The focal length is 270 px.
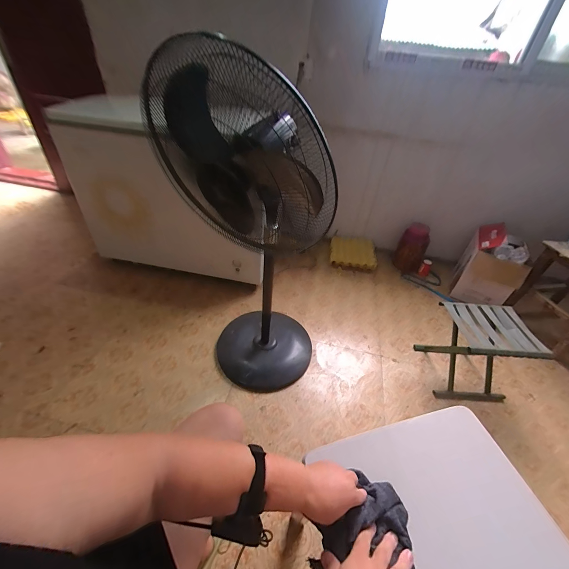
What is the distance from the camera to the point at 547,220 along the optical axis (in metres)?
1.536

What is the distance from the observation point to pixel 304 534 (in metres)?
0.745

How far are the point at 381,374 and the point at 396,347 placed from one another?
18.1 cm

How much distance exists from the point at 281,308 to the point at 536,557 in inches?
44.46

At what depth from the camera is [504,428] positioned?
38.99 inches

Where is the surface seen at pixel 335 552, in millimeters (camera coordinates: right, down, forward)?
(77, 404, 413)

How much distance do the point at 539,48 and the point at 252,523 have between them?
185.9 cm

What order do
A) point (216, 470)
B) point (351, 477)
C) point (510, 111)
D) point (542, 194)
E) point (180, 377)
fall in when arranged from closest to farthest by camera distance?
point (216, 470) < point (351, 477) < point (180, 377) < point (510, 111) < point (542, 194)

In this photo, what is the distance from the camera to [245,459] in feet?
1.232

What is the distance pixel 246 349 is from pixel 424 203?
1.391 meters

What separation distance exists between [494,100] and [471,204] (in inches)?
20.78

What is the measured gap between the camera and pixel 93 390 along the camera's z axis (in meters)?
0.998

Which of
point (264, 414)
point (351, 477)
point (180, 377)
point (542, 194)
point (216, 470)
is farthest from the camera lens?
point (542, 194)

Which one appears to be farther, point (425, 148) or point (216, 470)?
point (425, 148)

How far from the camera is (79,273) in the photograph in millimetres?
1555

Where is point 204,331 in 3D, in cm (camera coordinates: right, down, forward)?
(-37.8, 22.5, 130.2)

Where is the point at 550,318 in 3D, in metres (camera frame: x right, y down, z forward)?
(1.358, 0.173, 1.400)

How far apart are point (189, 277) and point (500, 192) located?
1.834m

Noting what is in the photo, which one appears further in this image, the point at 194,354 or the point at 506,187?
the point at 506,187

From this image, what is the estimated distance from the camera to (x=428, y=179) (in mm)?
1611

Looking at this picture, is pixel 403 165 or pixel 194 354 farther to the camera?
pixel 403 165

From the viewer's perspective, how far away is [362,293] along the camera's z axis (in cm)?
152.7

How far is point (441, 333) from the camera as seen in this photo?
134.4 cm
